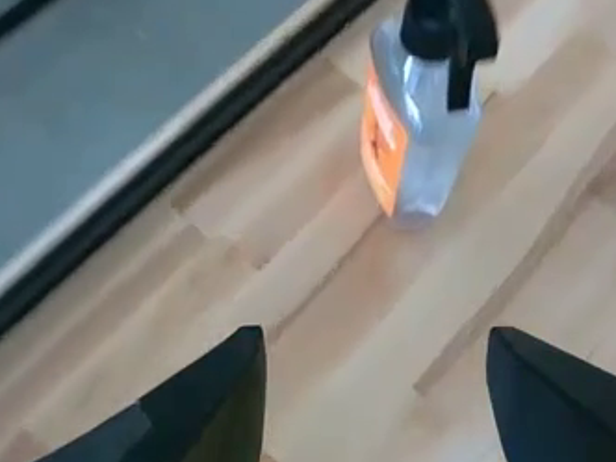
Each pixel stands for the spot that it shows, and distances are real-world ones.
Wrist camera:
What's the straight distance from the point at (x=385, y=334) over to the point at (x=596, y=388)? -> 341 millimetres
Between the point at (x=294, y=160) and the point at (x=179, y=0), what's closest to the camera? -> the point at (x=294, y=160)
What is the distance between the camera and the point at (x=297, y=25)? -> 495 millimetres
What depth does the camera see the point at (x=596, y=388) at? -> 78 millimetres
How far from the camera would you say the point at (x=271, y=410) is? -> 401 millimetres
